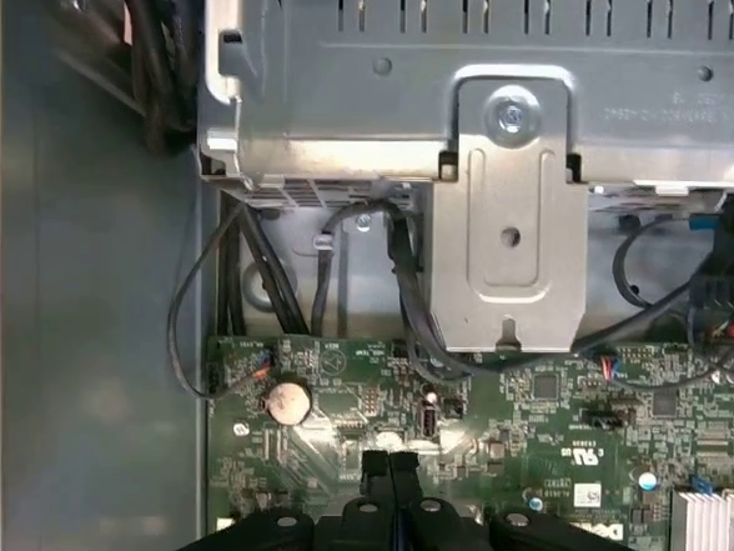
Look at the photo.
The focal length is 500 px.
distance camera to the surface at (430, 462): 23.8 centimetres
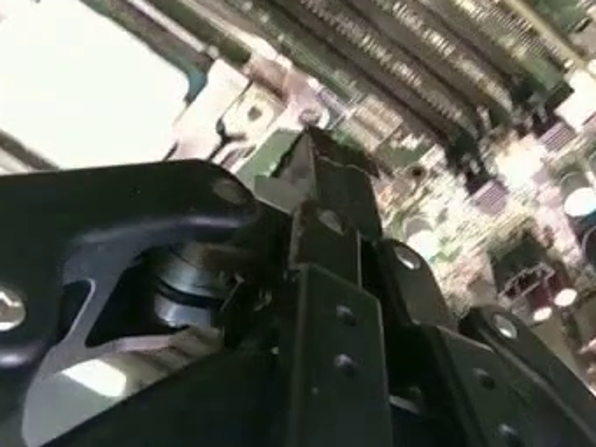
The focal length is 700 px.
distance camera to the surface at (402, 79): 16.5 centimetres
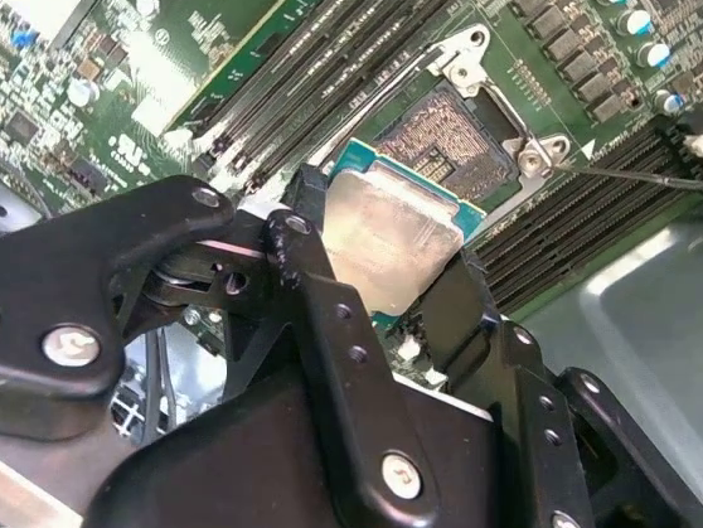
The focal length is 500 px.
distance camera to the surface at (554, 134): 20.2 centimetres
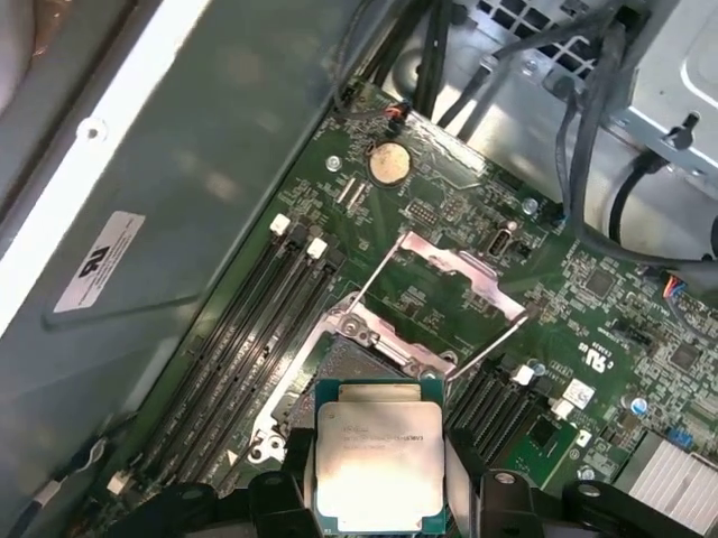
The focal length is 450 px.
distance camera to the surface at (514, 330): 22.5 centimetres
